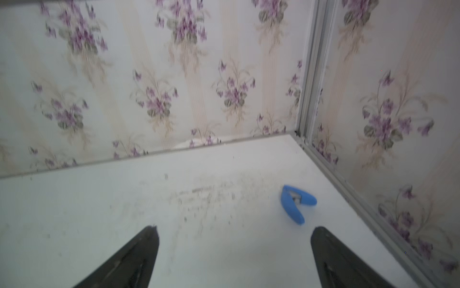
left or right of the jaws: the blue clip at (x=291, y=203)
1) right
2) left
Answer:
1)
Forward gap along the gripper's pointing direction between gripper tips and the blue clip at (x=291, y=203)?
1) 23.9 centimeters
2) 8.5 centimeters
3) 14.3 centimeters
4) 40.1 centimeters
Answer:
3)
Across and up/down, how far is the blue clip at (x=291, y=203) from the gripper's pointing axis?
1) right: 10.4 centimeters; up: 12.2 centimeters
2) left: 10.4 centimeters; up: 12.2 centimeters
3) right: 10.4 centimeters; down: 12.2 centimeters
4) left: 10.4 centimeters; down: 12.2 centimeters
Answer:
3)
